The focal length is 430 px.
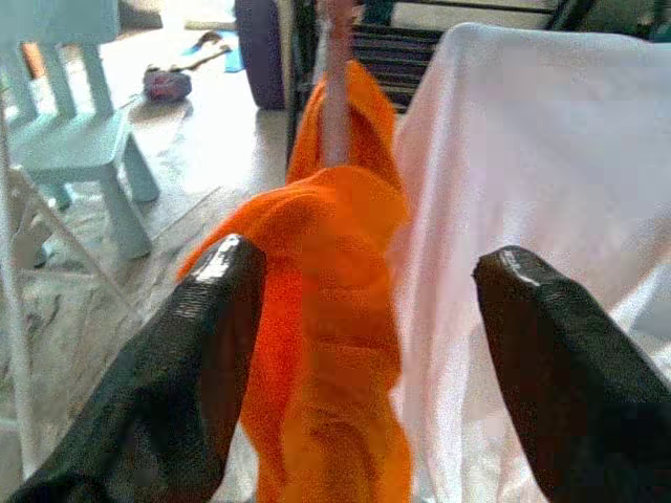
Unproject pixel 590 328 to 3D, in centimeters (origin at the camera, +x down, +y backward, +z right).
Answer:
(1.3, -6.5, 4.0)

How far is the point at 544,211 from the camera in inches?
10.34

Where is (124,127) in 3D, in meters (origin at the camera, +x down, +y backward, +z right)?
(-0.305, -1.090, -0.549)

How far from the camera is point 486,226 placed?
295mm

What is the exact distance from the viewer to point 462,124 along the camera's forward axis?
275mm

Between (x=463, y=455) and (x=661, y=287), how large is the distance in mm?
243

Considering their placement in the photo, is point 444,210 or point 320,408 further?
point 444,210

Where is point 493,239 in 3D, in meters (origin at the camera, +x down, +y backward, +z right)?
(-0.004, -0.296, 0.111)

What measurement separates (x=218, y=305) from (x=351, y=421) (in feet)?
0.209

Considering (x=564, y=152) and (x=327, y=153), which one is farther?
(x=564, y=152)

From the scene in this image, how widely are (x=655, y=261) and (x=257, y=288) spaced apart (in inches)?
9.30

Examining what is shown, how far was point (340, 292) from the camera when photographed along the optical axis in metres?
0.118

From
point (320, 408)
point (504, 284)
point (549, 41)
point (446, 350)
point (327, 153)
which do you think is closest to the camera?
point (504, 284)

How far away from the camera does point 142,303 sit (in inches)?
39.84

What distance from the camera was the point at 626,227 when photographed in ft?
0.764

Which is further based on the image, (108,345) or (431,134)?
(108,345)

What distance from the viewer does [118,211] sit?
3.275ft

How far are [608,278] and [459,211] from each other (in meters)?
0.102

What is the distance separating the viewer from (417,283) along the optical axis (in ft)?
1.179

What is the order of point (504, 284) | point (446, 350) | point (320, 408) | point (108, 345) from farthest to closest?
point (108, 345), point (446, 350), point (320, 408), point (504, 284)

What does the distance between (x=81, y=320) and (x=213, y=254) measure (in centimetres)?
105.0

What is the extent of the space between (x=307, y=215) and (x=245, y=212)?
18mm

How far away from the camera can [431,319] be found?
363mm
